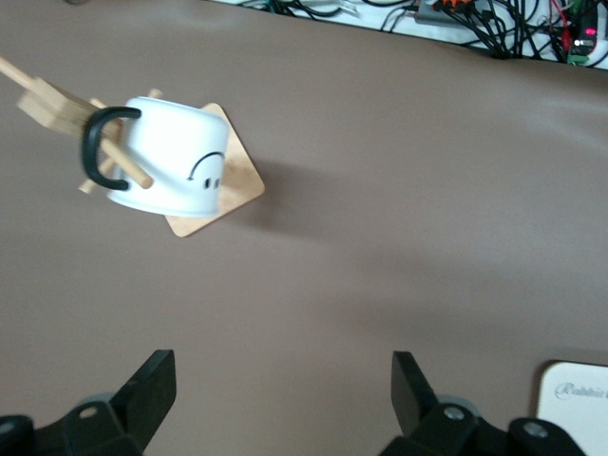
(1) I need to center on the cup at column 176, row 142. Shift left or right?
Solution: left
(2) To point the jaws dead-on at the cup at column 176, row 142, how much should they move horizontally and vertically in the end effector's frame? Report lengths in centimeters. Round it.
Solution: 10 cm left, 12 cm up
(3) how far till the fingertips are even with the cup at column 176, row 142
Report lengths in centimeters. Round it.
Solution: 14 cm
